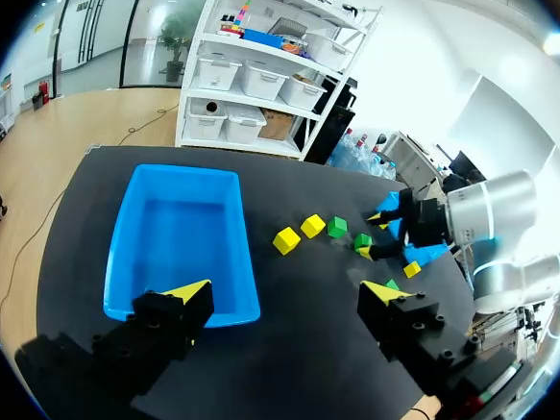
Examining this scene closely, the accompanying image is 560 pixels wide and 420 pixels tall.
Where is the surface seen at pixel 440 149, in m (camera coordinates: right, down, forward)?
(2.283, -0.869, 2.120)

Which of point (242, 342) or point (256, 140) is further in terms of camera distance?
point (256, 140)

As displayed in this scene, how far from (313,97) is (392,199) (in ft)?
4.133

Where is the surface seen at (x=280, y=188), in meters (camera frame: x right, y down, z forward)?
(0.000, -0.048, 0.454)

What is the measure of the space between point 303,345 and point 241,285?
13.1cm

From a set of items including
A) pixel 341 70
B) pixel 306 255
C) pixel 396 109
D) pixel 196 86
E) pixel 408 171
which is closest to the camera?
pixel 306 255

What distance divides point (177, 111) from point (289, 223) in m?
2.220

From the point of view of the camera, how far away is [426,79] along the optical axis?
1.681m

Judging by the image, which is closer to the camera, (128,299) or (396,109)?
(128,299)

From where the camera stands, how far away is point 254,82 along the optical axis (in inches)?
47.68

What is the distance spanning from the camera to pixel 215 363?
0.186 m

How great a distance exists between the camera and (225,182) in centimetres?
32.0

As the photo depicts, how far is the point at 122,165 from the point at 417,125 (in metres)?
3.241

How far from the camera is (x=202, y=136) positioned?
1.442 m

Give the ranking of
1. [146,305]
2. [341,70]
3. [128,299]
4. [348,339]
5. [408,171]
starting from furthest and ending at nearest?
[408,171], [341,70], [348,339], [128,299], [146,305]

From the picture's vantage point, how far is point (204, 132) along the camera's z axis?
140.9 cm

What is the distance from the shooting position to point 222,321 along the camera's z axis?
0.171 metres

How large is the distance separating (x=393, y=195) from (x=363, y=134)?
2.083 metres

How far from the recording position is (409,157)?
2.647 m

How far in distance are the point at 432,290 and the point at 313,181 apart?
471mm

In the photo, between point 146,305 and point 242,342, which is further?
point 242,342

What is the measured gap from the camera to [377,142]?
204.4 centimetres

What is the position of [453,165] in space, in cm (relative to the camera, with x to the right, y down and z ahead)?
(203.5, -52.2, 167.7)
